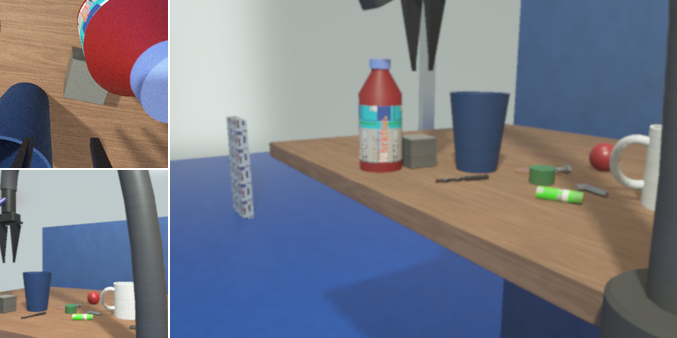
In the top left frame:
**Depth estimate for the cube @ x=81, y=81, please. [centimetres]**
19.4 cm

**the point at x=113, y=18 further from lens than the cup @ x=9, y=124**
no

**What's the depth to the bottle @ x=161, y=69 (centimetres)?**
6.9 cm

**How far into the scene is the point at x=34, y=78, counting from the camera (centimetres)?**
23.6 cm

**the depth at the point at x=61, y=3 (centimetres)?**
20.0 cm

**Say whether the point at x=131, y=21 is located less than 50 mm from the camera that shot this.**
no

